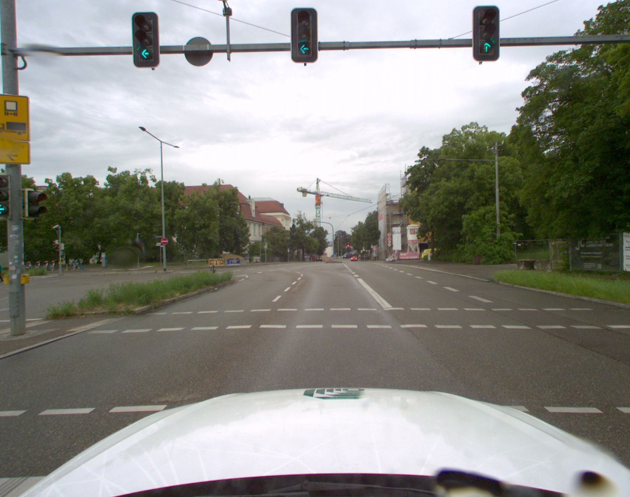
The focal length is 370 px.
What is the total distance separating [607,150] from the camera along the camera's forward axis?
1477cm

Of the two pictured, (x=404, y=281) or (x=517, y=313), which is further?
(x=404, y=281)

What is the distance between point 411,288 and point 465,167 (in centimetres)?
2849

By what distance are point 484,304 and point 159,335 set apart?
8.24 metres

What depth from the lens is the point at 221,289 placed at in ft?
52.7

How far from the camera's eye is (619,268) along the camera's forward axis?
650 inches

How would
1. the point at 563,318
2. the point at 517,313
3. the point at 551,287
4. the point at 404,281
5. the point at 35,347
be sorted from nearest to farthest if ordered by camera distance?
the point at 35,347, the point at 563,318, the point at 517,313, the point at 551,287, the point at 404,281

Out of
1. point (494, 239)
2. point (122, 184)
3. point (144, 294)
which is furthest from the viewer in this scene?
point (122, 184)

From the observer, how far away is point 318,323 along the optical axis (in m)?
7.77

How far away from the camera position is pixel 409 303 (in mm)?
10527

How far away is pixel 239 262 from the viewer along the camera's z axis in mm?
48544

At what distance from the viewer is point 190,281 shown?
583 inches

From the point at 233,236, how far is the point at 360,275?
40.4 m

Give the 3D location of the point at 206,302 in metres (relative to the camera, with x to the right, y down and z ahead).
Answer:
(-3.37, 1.68, 11.83)

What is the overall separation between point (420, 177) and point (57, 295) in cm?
4105

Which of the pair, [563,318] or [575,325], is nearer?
[575,325]

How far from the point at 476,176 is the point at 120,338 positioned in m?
35.3

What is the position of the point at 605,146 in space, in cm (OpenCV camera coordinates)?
(1143, -397, 1422)

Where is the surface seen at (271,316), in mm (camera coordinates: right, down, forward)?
(-983, 1557, 8645)

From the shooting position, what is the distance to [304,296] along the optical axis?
12.5m

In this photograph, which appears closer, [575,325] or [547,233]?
[575,325]

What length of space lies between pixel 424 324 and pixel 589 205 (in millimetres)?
14063

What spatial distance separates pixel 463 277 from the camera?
64.9 feet
